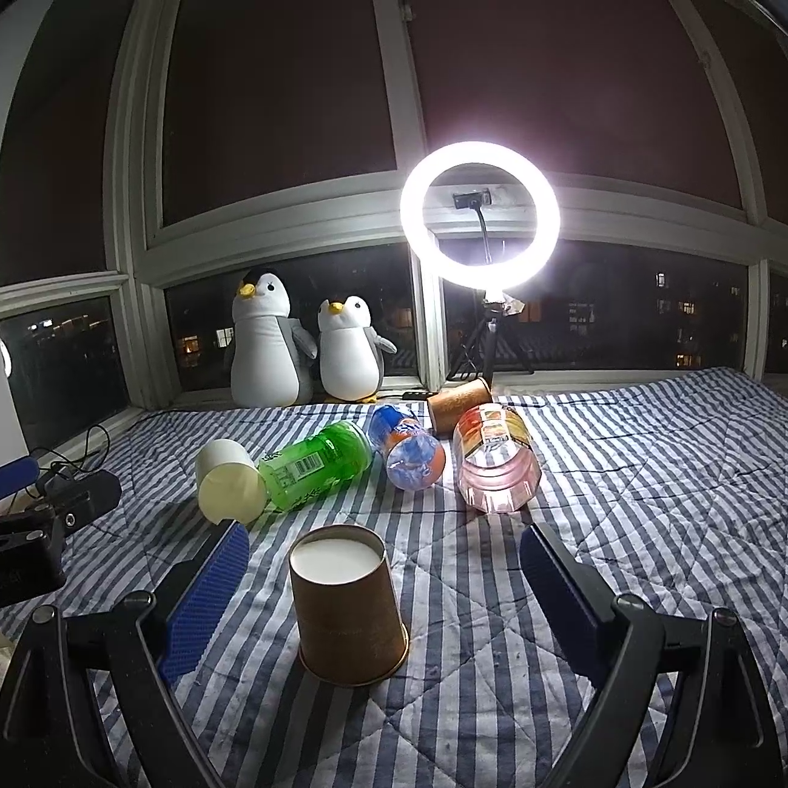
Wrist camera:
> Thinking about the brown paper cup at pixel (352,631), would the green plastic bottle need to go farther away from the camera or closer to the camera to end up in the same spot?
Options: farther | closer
closer
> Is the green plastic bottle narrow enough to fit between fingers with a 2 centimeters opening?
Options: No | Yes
No
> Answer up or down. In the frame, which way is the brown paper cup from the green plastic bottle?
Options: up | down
down
